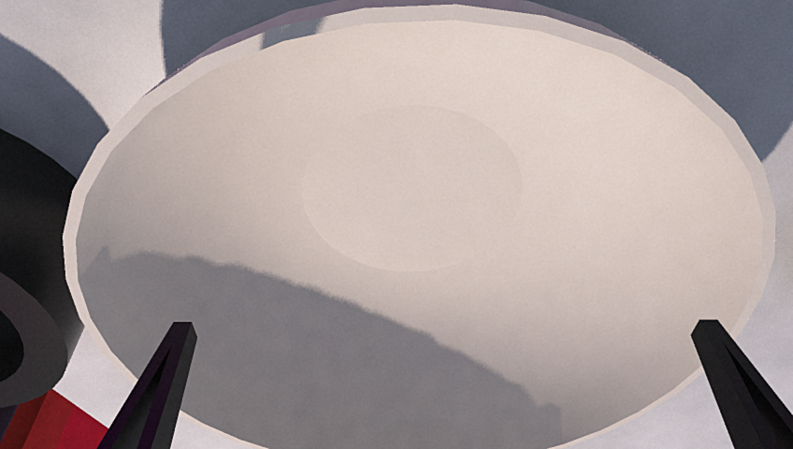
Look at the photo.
the point at (93, 321) less than 30 cm from the end effector fingertips
(Y/N)

Y.

Is the fingertip distance to the bowl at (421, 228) shorter than 8 cm? (Y/N)

N.

how far is the point at (151, 263) off the gripper centerline, left or right (cm)?

8.7 cm left, more or less.

